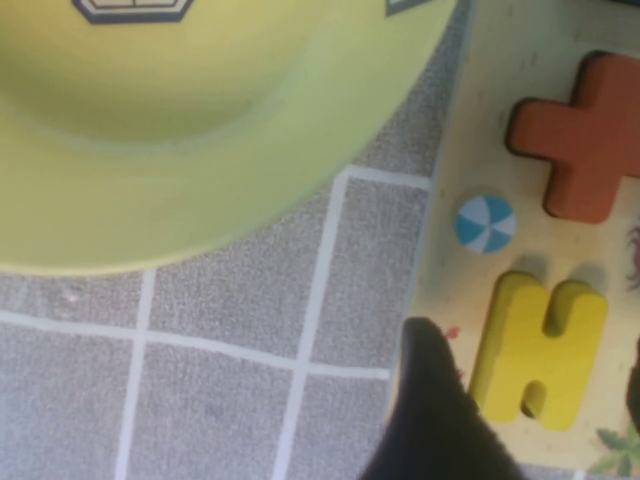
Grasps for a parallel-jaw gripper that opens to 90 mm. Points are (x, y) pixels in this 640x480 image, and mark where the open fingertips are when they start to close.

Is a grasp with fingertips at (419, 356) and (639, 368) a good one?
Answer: Yes

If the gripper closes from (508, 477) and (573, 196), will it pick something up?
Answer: No

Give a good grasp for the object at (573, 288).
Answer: [[434, 329], [628, 361]]

